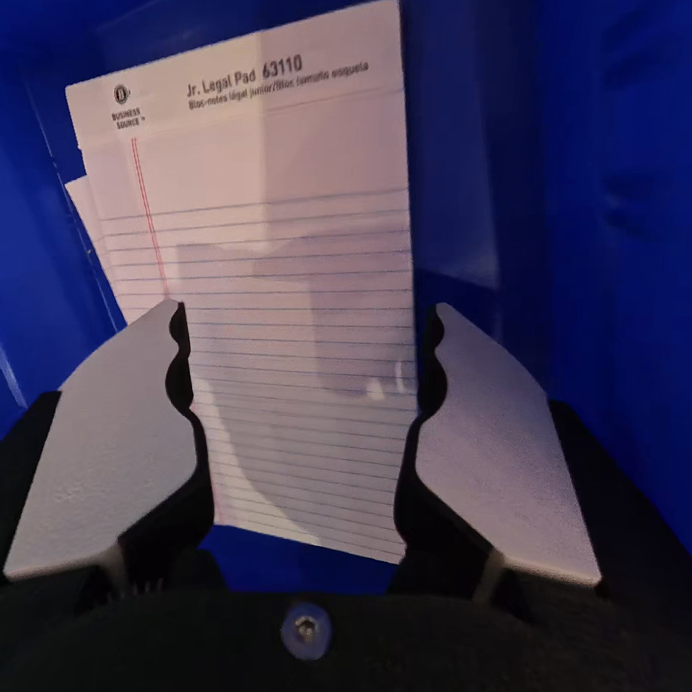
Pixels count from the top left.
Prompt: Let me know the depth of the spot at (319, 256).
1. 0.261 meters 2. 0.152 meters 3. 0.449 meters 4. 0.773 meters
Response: 2

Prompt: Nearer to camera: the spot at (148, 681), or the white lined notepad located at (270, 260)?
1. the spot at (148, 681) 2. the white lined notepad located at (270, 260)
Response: 1

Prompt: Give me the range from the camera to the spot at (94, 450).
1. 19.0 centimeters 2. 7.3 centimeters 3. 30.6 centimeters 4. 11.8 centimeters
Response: 2

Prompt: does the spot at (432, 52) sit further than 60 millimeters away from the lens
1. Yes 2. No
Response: 1

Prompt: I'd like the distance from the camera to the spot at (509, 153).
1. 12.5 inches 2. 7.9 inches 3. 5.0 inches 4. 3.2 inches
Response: 3

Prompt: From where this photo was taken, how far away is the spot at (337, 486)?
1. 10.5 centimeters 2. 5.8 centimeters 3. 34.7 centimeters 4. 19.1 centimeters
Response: 4

